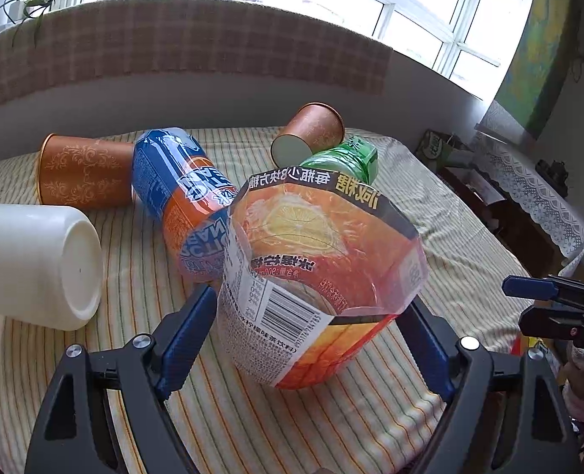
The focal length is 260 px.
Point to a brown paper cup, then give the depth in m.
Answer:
(84, 175), 0.146 m

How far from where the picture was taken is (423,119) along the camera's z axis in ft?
2.170

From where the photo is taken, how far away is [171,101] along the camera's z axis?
355 mm

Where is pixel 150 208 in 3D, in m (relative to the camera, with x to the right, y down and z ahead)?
(-0.101, -0.019, 0.166)

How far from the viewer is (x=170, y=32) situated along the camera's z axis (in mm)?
270

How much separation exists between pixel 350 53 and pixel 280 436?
583 millimetres

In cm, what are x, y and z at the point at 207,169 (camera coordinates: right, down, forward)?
(-5.6, -4.4, 16.3)

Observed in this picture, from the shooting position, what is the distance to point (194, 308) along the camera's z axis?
9.4cm

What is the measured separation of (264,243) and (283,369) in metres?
0.057

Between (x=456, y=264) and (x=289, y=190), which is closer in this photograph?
(x=289, y=190)

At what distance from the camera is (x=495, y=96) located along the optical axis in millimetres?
658

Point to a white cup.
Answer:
(35,265)

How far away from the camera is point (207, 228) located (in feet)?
0.440

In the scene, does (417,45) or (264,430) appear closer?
(264,430)

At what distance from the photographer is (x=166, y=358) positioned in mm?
68

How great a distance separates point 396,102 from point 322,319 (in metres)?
0.666

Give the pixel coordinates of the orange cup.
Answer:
[323, 278]

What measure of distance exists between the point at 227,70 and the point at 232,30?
72mm

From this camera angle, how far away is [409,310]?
0.312ft

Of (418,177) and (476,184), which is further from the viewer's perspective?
(476,184)
